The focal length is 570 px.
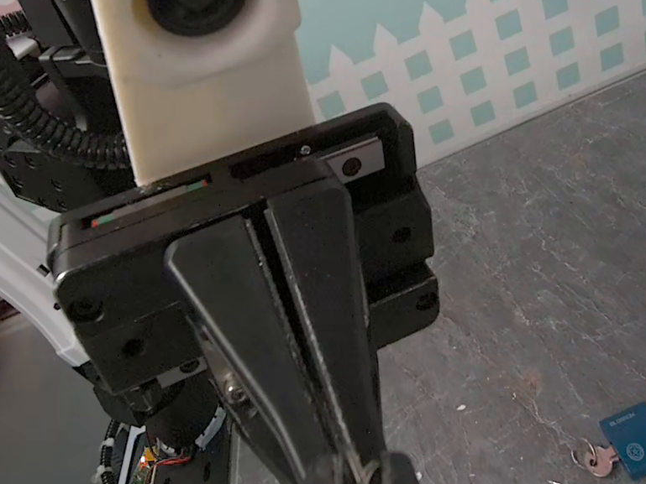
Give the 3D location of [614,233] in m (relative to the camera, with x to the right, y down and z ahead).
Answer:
(0.267, -0.008, 0.498)

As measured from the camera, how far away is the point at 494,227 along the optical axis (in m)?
0.568

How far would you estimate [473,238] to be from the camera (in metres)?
0.572

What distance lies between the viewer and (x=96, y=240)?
139mm

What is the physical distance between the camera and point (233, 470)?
20.39 inches

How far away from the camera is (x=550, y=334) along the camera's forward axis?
1.524 feet

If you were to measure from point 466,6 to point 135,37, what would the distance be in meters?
0.636

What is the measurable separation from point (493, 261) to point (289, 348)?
45.5 cm

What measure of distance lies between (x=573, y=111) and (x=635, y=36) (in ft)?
0.524

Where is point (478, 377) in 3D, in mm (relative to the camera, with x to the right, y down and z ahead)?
(129, 102, 469)

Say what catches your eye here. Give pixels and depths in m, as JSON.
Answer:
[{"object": "larger blue padlock", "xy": [641, 447], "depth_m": 0.367}]

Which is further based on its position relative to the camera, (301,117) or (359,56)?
(359,56)

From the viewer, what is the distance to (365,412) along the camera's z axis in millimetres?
113

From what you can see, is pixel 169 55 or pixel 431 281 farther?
pixel 431 281

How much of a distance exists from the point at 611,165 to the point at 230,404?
0.518 m

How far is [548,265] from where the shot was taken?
51.0cm

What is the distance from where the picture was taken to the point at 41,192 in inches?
9.98

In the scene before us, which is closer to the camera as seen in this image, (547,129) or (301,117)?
(301,117)
